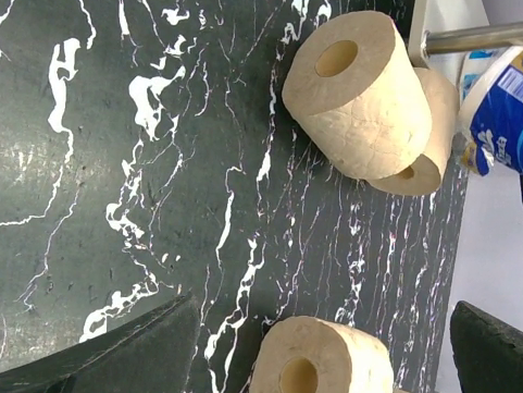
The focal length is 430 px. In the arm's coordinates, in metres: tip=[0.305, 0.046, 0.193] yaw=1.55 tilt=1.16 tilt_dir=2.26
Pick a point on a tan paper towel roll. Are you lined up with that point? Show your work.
Tan paper towel roll: at (352, 93)
Where the gripper would land if lowered straight down: (51, 250)
Error right in the picture: about 0.201 m
Error up in the picture: about 0.100 m
Picture right, in the arm's axes = (cos(yaw), sin(yaw)) = (cos(1.55), sin(1.55)) = (0.021, 1.000)
Picture up, in the arm's axes = (-sin(yaw), cos(yaw)) = (-1.000, 0.021)
Move = error right * picture right + error up * picture up = 0.201 * (0.021, 1.000) + 0.100 * (-1.000, 0.021) = (-0.096, 0.203) m
New position = tip + move = (0.305, 0.046) + (-0.096, 0.203) = (0.209, 0.249) m
Length of the move = sqrt((-0.096)^2 + 0.203^2) = 0.225 m
Lined up (within 0.02 m)? 0.225 >= 0.02, so no
